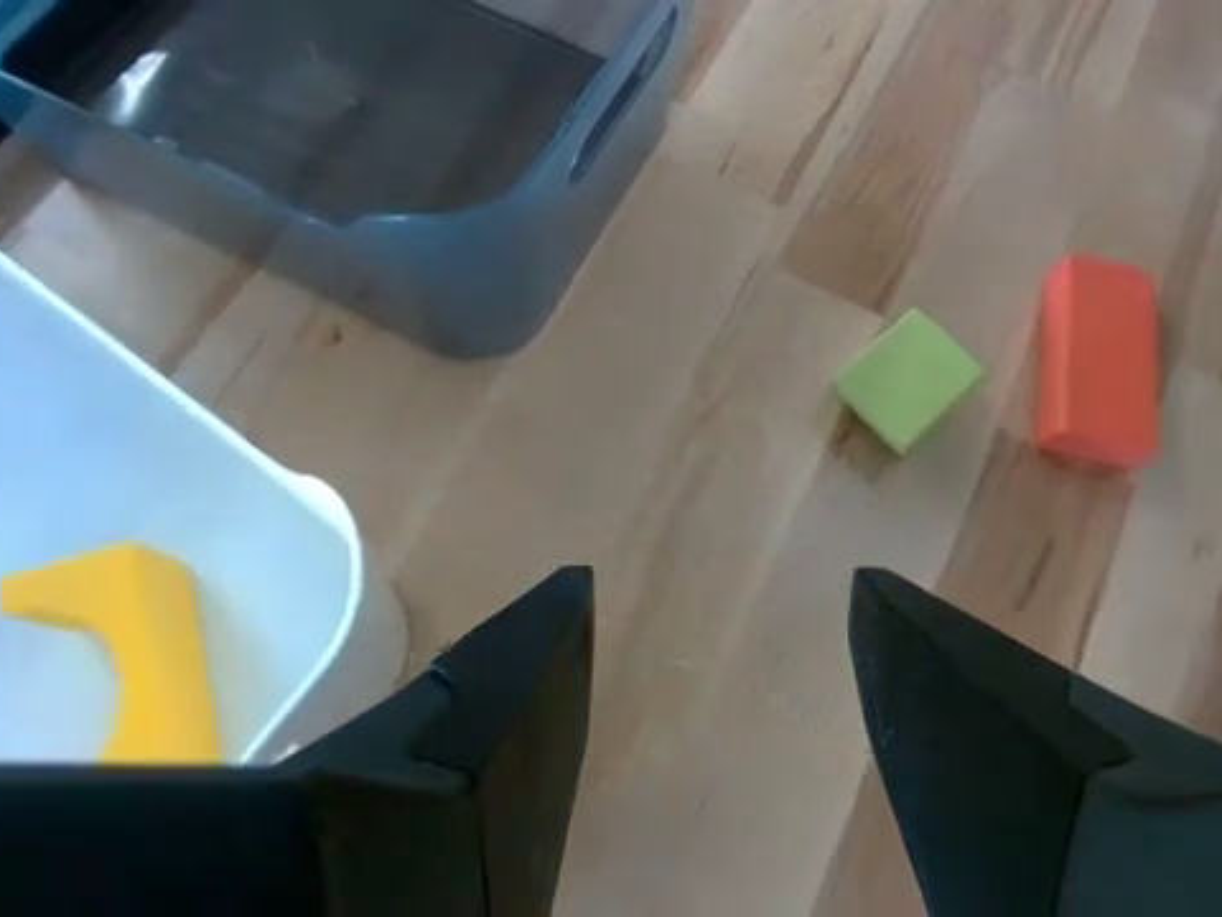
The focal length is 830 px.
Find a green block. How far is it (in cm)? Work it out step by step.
Position in the image: (905, 375)
Endpoints: (871, 343), (942, 414)
Size in pixels = √((942 - 871)² + (414 - 343)²) = 100 px
Physical size ≈ 2.8 cm
Distance = focal length · physical size / size in pixels = 830 · 2.8 / 100 = 23.2 cm
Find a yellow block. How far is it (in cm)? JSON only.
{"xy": [120, 650], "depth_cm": 19.2}
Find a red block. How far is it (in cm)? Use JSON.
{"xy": [1093, 357], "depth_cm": 24.3}
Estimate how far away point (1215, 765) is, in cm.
6.0
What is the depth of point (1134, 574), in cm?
23.7
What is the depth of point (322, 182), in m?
0.265
